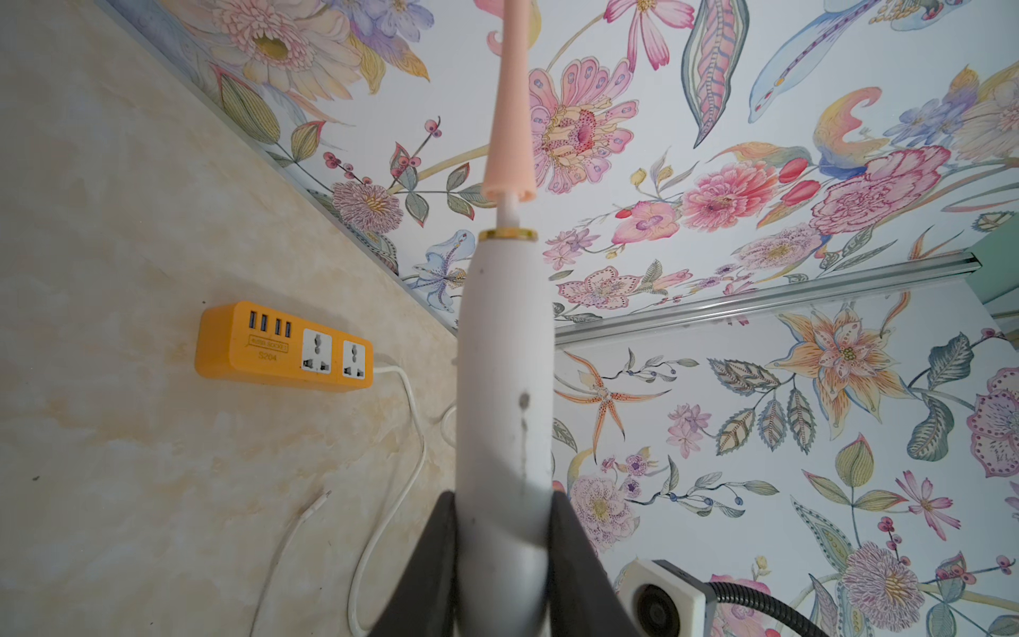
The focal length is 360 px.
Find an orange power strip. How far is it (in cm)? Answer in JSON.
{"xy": [263, 346], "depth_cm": 26.8}
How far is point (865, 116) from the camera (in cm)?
38.9
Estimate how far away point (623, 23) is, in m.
0.291
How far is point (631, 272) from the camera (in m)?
0.633
